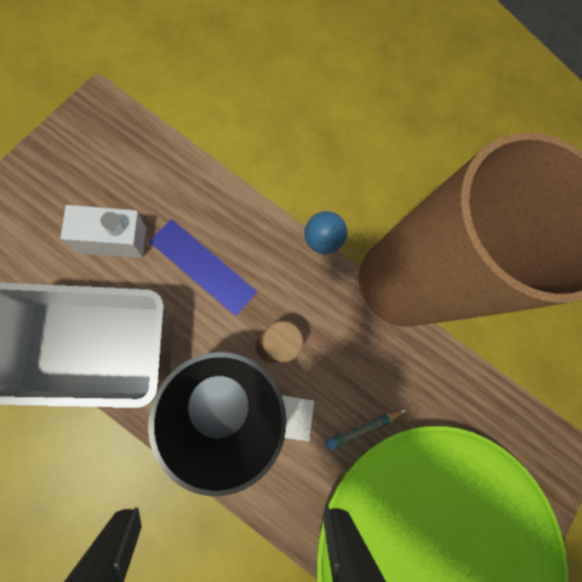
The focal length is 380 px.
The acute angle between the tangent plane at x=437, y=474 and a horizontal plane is 0°.
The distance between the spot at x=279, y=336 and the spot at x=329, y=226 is 12.1 cm.
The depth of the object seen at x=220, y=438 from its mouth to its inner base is 10.1 cm.
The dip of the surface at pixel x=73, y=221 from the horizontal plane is 0°.
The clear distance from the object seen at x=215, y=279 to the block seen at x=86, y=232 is 0.5 cm.
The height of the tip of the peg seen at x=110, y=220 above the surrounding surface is 1.7 cm.
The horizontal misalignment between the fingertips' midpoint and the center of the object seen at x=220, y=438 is 0.4 cm.
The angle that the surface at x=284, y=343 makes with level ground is 0°.
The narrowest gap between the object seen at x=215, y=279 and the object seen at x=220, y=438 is 5.5 cm.
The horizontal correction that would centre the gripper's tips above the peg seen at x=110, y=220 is 18.7 cm.
